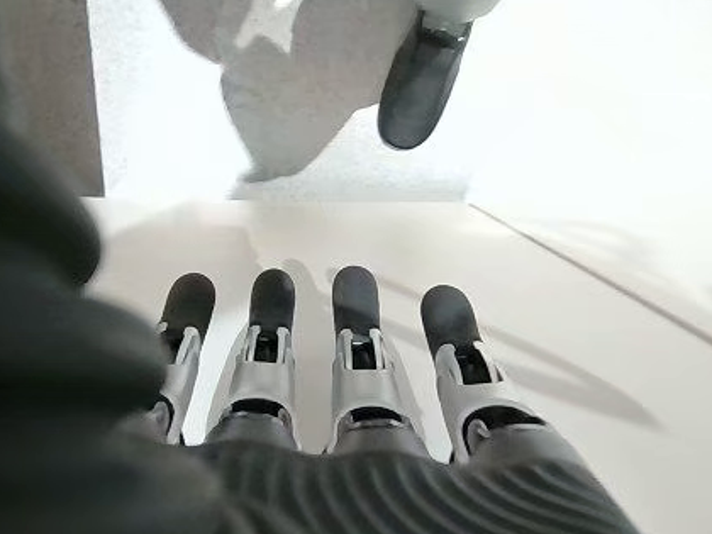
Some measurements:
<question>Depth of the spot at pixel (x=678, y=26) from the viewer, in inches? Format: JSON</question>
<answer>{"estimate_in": 21.0}</answer>
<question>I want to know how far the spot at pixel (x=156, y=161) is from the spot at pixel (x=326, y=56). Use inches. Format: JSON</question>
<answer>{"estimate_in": 8.2}</answer>
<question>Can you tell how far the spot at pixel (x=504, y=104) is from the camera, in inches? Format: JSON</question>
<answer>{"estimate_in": 21.4}</answer>
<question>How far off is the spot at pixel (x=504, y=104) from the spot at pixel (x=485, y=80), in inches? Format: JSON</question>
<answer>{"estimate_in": 1.2}</answer>
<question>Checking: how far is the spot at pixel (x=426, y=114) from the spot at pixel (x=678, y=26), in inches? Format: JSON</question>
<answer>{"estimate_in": 9.4}</answer>
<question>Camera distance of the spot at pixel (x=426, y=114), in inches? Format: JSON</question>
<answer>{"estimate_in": 20.5}</answer>
